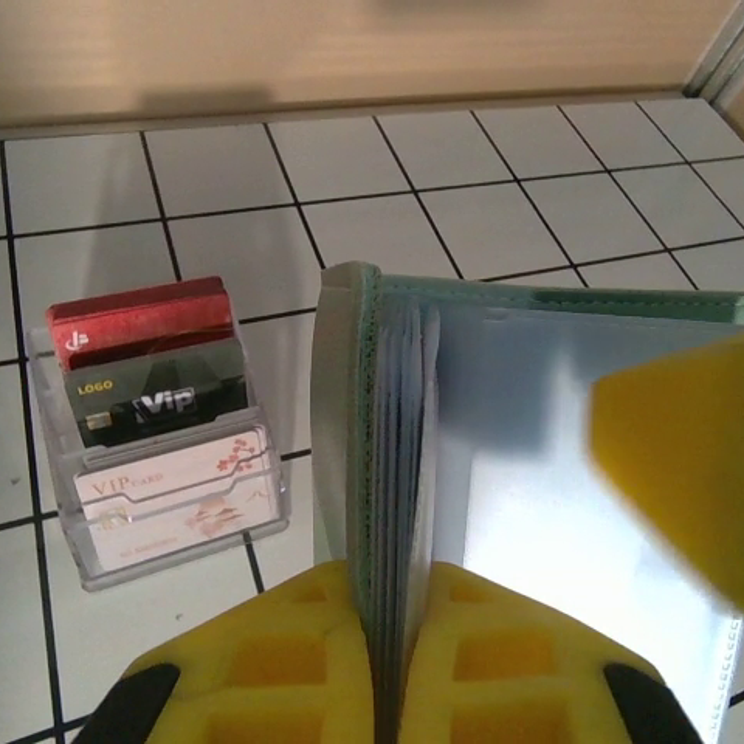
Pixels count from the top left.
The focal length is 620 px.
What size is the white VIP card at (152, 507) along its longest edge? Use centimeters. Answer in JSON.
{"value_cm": 8.8}

